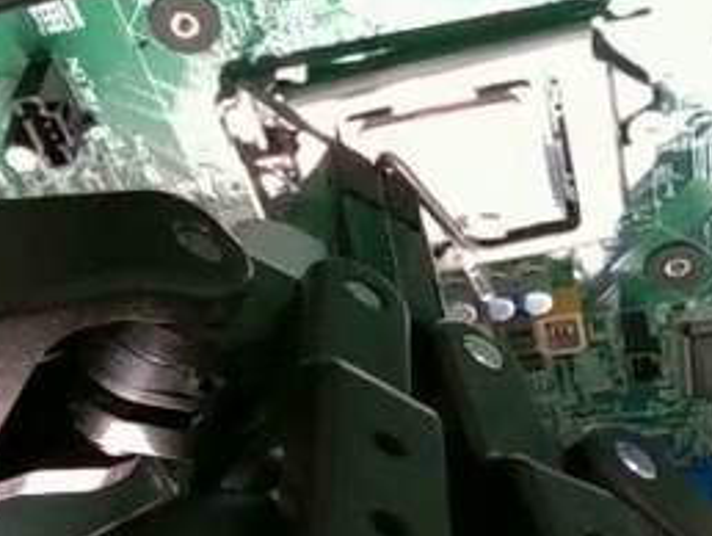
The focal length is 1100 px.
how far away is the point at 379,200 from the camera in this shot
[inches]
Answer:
roughly 6.1in
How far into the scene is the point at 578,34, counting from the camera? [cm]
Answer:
roughly 18.3cm
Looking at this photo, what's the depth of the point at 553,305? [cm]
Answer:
roughly 22.1cm
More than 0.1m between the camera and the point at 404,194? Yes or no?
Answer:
yes
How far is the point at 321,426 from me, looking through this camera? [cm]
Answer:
roughly 9.1cm
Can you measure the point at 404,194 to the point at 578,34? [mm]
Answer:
roughly 46mm
